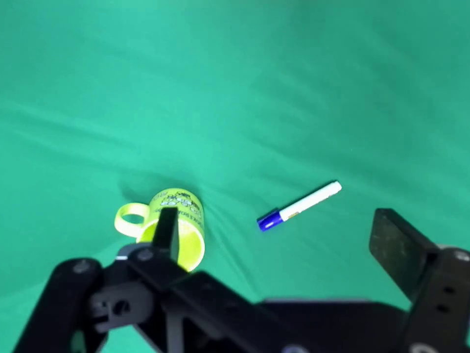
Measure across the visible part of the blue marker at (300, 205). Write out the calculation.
Real span ≈ 13.3 cm
Edges: (258, 225), (341, 186)
Span in the image = √((341 − 258)² + (225 − 186)²) = 92 px
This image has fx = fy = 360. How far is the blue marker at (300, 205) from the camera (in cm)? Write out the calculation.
Distance = focal length × real span / span in the image = 360 × 13.3 / 92 = 52.0 cm
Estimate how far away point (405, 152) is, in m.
0.51
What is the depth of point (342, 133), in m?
0.50
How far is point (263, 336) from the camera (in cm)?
7.3
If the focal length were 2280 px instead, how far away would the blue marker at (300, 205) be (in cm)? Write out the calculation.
Distance = focal length × real span / span in the image = 2280 × 13.3 / 92 = 329.6 cm
